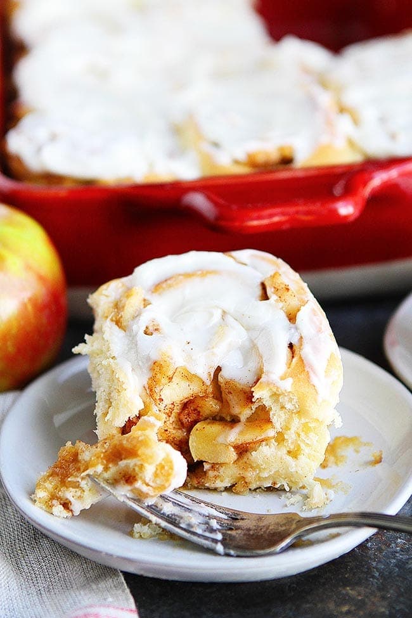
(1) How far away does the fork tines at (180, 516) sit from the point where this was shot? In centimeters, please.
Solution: 37.4 centimeters.
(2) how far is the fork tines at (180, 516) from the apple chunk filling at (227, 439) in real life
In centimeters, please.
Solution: 3.3 centimeters.
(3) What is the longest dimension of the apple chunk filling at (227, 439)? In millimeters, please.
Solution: 28 millimeters.
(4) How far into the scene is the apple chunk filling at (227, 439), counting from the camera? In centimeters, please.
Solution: 39.4 centimeters.
